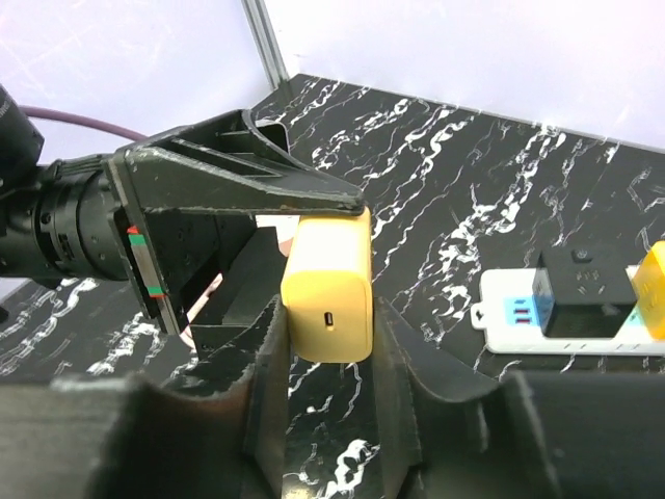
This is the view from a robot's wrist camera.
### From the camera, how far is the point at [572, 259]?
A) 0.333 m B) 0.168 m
A

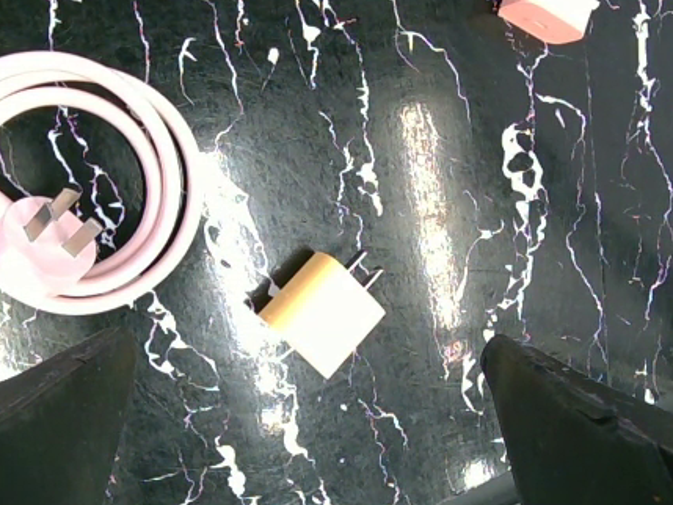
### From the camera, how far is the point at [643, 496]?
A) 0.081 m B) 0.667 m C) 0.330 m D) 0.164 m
A

